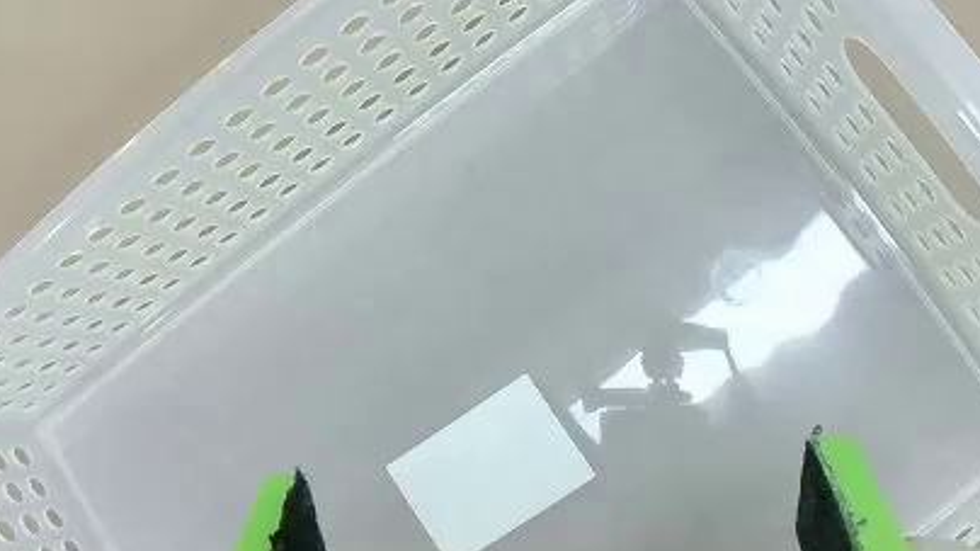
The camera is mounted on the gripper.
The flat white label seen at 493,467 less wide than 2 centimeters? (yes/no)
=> no
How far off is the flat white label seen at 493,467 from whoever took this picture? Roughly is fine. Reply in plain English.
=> The flat white label seen at 493,467 lies at roughly 24 centimeters from the camera.
